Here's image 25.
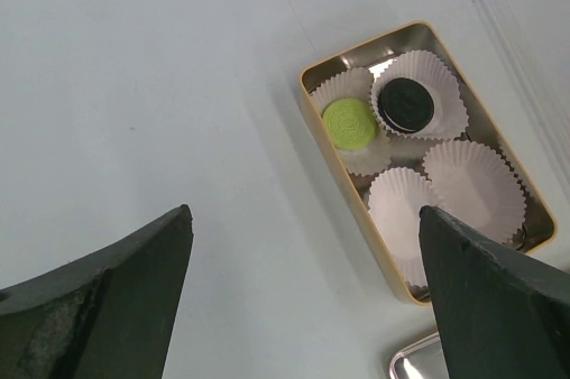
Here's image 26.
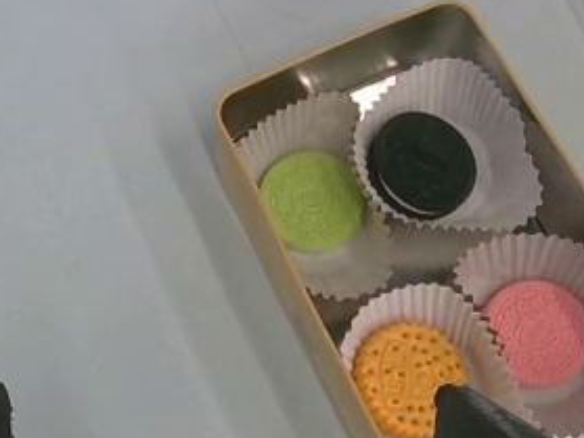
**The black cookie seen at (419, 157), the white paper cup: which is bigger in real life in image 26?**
the white paper cup

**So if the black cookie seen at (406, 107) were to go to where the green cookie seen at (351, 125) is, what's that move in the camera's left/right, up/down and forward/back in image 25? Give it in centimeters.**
left by 4.3 cm; down by 1.4 cm; forward by 0.6 cm

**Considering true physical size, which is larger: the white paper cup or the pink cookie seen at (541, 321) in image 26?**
the white paper cup

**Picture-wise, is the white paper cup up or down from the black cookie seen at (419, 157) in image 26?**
up

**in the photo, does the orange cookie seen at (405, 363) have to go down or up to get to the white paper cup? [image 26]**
up

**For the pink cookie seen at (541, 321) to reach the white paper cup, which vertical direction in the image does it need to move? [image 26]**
up

